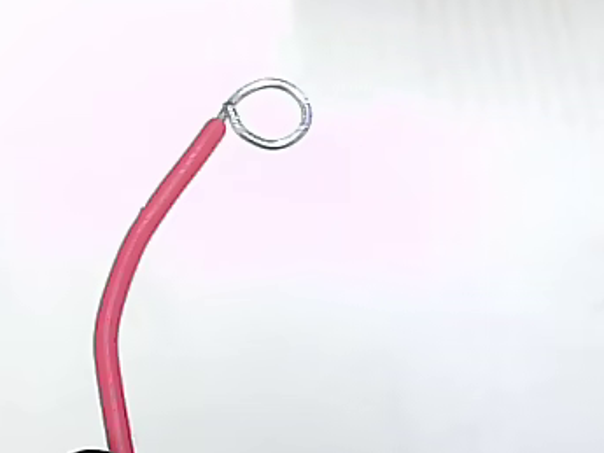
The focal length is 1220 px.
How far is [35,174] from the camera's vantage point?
0.275 meters

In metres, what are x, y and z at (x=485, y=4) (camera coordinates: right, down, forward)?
(0.047, -0.056, 0.297)

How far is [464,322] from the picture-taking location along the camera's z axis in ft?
0.856

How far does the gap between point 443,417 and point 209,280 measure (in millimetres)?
59

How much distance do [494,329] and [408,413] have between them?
0.027 m

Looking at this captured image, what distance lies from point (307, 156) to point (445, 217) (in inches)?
1.37

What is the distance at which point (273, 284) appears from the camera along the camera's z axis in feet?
0.866

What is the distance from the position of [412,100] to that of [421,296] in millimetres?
50

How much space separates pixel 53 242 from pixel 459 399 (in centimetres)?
9.6

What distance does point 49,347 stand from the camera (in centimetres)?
25.7

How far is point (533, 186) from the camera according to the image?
0.904 feet

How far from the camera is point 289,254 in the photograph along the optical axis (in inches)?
10.52

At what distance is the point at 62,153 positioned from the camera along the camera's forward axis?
27.7 centimetres

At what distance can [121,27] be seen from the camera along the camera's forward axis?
293 mm

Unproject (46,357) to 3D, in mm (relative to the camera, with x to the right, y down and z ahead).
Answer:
(-55, 28, 256)

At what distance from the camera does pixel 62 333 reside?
0.258 meters

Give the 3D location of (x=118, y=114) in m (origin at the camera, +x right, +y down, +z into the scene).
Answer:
(-0.043, -0.026, 0.282)
